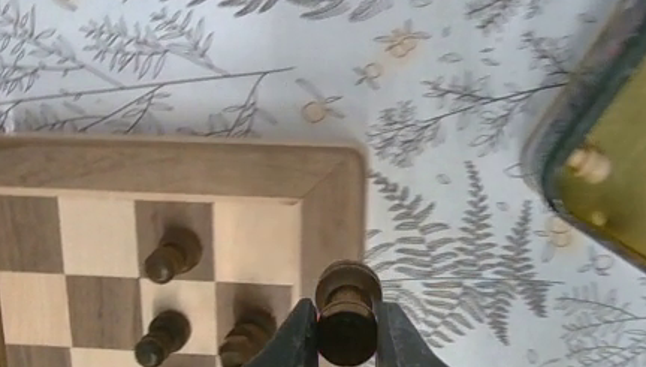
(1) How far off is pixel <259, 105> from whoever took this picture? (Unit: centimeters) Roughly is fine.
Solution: 26 centimeters
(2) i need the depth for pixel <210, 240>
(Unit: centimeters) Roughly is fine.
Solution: 24 centimeters
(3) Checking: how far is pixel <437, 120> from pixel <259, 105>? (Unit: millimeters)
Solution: 70 millimeters
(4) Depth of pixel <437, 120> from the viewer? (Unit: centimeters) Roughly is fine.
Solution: 25 centimeters
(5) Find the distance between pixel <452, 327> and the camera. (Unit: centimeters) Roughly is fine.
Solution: 26 centimeters
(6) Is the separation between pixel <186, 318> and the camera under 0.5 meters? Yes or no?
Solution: Yes
